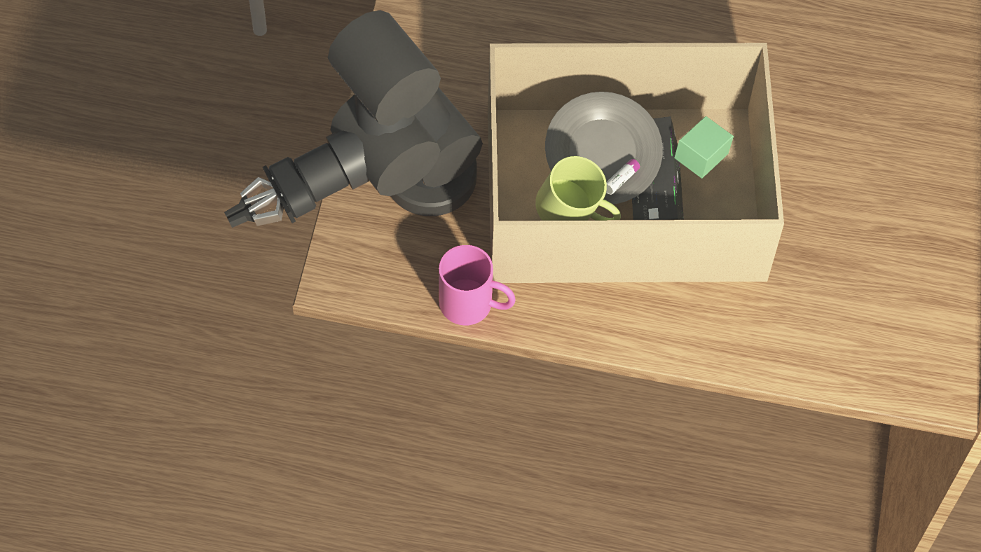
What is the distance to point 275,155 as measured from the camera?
4176 mm

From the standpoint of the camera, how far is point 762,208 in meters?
3.07

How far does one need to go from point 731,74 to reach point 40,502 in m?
1.53

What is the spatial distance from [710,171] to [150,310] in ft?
4.32

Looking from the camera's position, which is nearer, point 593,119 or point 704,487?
point 593,119

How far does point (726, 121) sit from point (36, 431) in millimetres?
1471

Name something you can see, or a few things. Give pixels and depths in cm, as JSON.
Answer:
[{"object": "mug", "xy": [574, 192], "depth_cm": 300.3}, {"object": "plate", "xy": [607, 139], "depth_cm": 304.8}]

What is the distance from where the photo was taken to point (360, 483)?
12.640ft

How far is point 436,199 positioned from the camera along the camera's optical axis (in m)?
3.08

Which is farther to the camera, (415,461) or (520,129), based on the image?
(415,461)

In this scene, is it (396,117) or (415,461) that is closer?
(396,117)

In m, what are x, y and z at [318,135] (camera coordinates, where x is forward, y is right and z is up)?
(4.200, -0.341, 0.278)

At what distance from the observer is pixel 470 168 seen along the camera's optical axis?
10.193 feet

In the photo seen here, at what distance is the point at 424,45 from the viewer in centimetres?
324.9

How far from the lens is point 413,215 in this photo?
3108mm

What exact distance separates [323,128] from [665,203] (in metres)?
1.35

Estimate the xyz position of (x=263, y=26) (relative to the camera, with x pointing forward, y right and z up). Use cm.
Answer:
(428.8, -45.9, 50.4)

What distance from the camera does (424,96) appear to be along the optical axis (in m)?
2.81
